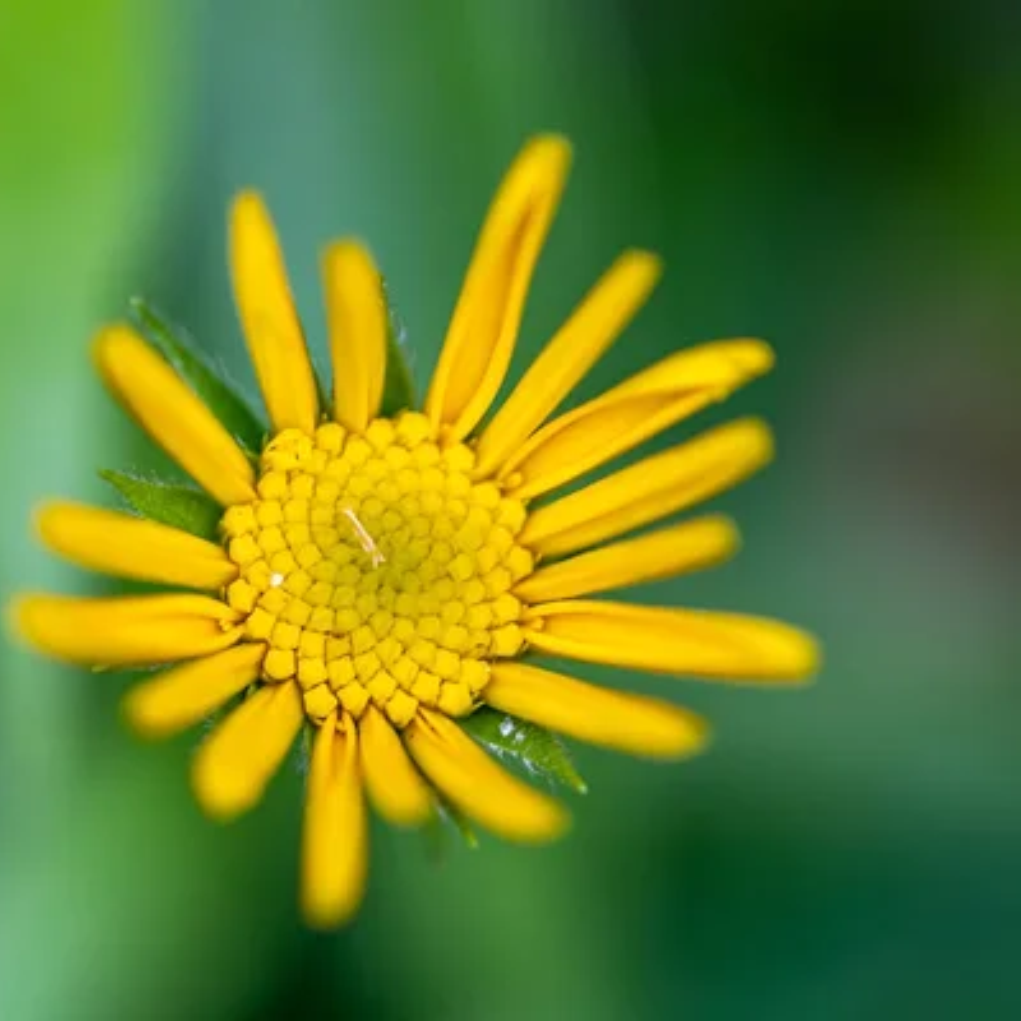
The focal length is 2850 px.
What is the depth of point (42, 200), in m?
0.182
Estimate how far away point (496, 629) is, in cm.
14.6
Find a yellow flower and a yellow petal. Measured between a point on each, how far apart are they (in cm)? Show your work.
Yellow flower: pixel (414, 544), depth: about 14.7 cm
Yellow petal: pixel (496, 289), depth: about 14.0 cm
Gap across the image: about 1.3 cm
Depth gap = 14.7 - 14.0 = 0.7 cm
Distance = sqrt(gap across the image^2 + depth gap^2) = sqrt(1.3^2 + 0.7^2) = 1.5 cm
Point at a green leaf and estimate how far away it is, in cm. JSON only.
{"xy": [200, 373], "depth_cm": 14.4}
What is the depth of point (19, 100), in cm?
18.2
